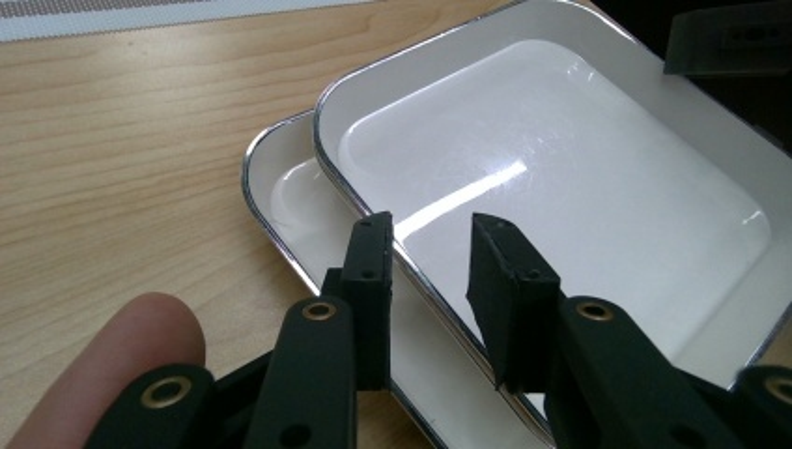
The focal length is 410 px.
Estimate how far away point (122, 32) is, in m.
0.17
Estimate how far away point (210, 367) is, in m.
0.11
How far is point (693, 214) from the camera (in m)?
0.18
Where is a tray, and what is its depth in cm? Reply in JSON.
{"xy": [523, 120], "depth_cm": 18.9}
